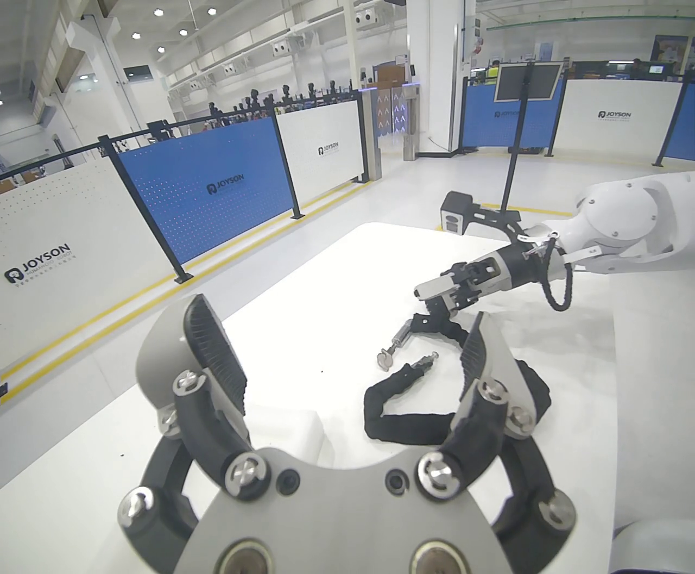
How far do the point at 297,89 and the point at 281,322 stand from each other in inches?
230.34

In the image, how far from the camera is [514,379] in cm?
8.5

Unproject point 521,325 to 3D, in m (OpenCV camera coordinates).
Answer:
(0.275, 0.043, 0.391)

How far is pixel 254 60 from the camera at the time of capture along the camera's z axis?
15.060 feet

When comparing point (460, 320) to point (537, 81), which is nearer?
point (460, 320)

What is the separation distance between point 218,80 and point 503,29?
492.8 centimetres

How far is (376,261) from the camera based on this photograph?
1.964 feet

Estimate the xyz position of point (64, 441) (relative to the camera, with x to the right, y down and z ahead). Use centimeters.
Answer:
(-40.2, 20.8, 33.9)

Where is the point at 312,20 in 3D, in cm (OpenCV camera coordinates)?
(-48.1, -443.3, 387.0)

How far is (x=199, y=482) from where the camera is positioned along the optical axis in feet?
0.905

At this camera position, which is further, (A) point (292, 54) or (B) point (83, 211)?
(A) point (292, 54)

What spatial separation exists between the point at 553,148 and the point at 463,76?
1469 millimetres

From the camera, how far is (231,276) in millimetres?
2254

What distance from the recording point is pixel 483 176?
9.914 ft

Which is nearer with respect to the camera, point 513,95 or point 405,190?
point 513,95

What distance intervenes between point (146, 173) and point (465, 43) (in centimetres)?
393.2

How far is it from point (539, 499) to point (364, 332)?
1.207 feet

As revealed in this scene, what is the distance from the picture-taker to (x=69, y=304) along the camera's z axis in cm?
176.7

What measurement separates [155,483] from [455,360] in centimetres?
36.1

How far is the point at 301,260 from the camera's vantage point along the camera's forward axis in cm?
226.0

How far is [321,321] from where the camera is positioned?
46.6 centimetres

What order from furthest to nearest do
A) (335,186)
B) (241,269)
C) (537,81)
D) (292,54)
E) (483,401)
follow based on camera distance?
(292,54) → (335,186) → (241,269) → (537,81) → (483,401)

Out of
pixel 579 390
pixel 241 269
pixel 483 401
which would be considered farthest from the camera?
pixel 241 269
